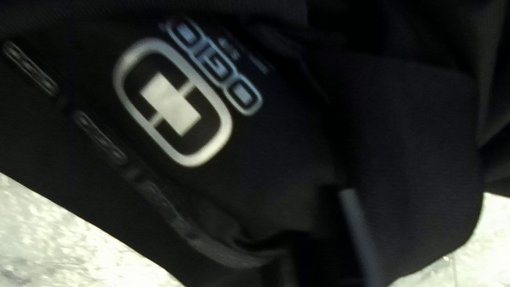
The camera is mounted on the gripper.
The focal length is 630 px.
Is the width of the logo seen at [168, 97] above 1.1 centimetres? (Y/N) Y
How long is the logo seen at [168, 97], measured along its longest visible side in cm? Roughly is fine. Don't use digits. Four centimetres
